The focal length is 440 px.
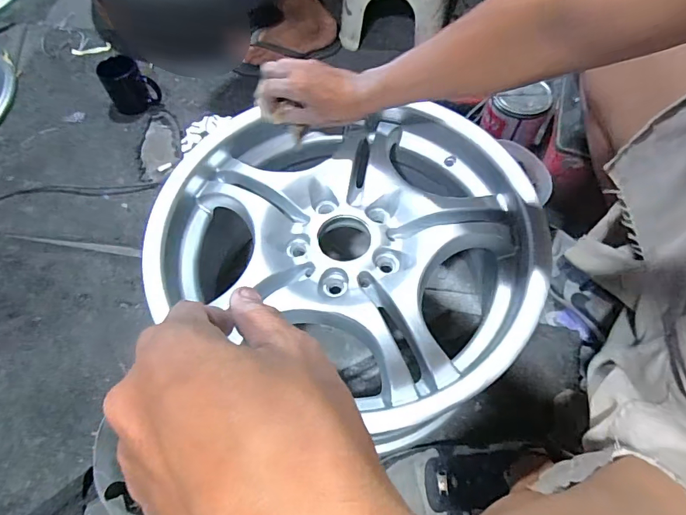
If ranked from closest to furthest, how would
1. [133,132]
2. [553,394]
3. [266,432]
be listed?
1. [266,432]
2. [553,394]
3. [133,132]

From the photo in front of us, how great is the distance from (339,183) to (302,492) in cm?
50.2

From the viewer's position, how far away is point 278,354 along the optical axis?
0.477 ft

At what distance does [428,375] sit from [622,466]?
177 millimetres

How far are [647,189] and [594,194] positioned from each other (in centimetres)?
29.4

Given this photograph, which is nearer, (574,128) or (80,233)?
(574,128)

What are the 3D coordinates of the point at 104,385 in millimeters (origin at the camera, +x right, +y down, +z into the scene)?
(-362, 194, 657)

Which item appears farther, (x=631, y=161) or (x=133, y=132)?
(x=133, y=132)

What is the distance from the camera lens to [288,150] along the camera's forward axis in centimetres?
64.3

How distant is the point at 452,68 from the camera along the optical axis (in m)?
0.42

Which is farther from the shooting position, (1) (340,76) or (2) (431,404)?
(1) (340,76)

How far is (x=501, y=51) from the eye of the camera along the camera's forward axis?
38.0 centimetres

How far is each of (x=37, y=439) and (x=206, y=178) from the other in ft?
1.48

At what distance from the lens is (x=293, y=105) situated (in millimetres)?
580

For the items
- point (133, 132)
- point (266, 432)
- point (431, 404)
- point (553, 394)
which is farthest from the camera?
point (133, 132)

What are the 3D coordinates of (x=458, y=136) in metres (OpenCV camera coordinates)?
(0.156, -0.163, 0.593)

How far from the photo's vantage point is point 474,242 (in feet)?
1.71

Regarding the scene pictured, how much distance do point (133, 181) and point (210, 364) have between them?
809 mm

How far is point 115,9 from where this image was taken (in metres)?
0.88

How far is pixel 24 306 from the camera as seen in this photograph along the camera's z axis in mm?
707

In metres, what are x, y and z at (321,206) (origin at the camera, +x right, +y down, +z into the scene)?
(-0.028, -0.069, 0.587)

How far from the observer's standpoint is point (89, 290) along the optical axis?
718 mm

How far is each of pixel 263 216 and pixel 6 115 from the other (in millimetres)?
763
